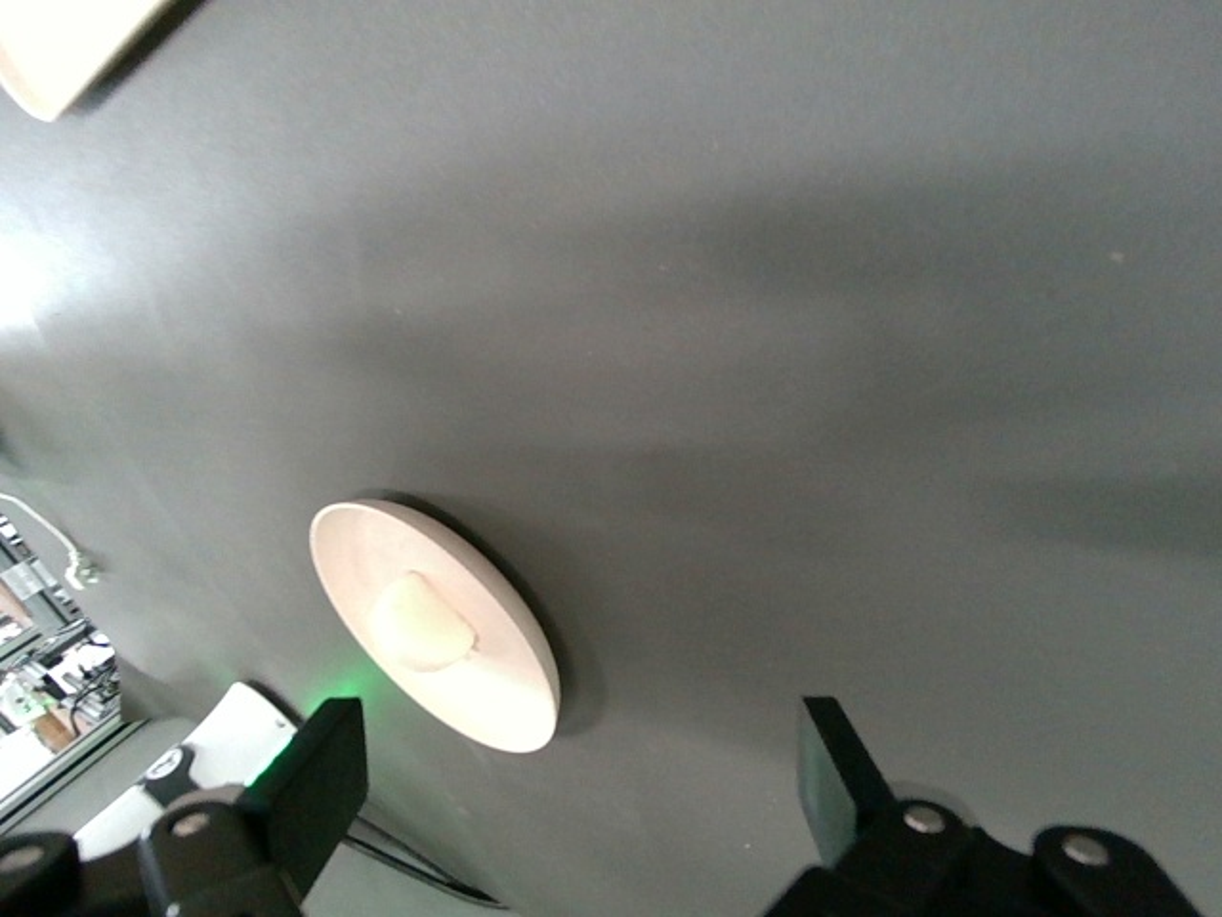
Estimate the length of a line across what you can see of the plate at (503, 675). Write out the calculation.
Real size ≈ 19.1 cm
Edges: (326, 506), (552, 732)
Size in pixels = sqrt((552 - 326)^2 + (732 - 506)^2) = 320 px
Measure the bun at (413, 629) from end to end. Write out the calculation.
Real size ≈ 6.2 cm
Edges: (380, 596), (450, 666)
Size in pixels = sqrt((450 - 380)^2 + (666 - 596)^2) = 99 px
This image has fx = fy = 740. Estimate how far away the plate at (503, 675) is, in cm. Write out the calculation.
Depth = focal length * real size / size in pixels = 740 * 19.1 / 320 = 44.2 cm
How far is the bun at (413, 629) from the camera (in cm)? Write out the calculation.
Depth = focal length * real size / size in pixels = 740 * 6.2 / 99 = 46.3 cm
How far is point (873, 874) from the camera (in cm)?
9.2
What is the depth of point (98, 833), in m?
0.745
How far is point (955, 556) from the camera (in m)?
0.250
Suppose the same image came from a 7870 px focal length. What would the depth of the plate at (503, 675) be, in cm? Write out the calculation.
Depth = focal length * real size / size in pixels = 7870 * 19.1 / 320 = 469.7 cm
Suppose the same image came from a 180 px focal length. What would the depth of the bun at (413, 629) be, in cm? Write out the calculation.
Depth = focal length * real size / size in pixels = 180 * 6.2 / 99 = 11.3 cm
